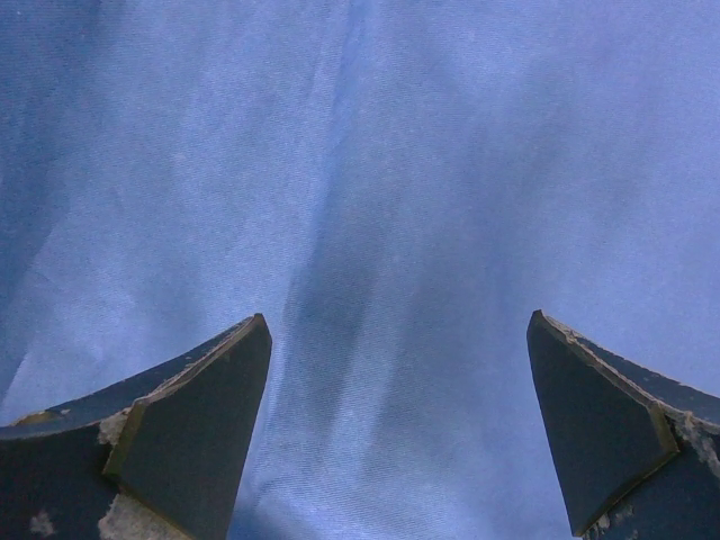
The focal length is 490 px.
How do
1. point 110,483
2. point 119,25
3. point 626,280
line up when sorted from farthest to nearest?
point 626,280
point 119,25
point 110,483

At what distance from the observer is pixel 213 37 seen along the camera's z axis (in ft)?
0.565

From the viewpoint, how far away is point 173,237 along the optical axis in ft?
0.583

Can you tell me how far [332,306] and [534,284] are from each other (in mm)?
81

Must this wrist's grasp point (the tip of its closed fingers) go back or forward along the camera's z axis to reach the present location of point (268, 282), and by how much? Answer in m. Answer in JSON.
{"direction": "forward", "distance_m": 0.033}

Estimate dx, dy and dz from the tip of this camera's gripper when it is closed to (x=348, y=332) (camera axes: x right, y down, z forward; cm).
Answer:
(-1.6, 0.6, 3.7)

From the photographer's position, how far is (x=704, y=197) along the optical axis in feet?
0.634

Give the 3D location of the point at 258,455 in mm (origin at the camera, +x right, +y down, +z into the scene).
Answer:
(-38, 70, 188)

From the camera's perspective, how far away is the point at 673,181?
191mm

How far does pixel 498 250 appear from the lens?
0.615 feet

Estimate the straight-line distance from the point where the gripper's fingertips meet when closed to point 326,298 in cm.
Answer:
4.3

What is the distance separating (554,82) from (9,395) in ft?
0.751

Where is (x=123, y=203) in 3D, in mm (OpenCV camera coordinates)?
(-81, -23, 175)

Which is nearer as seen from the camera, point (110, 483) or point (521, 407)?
point (110, 483)

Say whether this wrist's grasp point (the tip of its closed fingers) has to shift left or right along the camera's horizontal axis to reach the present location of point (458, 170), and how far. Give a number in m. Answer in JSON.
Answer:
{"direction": "right", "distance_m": 0.026}

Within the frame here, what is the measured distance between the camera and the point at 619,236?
0.628 ft

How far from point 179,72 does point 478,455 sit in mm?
183

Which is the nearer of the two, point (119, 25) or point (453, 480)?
point (119, 25)

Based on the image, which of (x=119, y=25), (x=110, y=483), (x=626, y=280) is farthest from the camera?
(x=626, y=280)

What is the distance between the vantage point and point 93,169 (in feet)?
0.569

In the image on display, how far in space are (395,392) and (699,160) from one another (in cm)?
15.9

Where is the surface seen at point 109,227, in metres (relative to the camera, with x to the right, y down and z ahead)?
(-0.086, -0.015, 0.176)

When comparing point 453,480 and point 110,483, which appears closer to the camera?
point 110,483

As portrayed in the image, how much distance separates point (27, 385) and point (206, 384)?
0.373ft

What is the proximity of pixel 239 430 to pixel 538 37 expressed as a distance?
0.172m

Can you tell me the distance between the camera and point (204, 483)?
0.103 meters

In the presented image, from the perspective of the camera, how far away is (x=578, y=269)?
0.191 metres
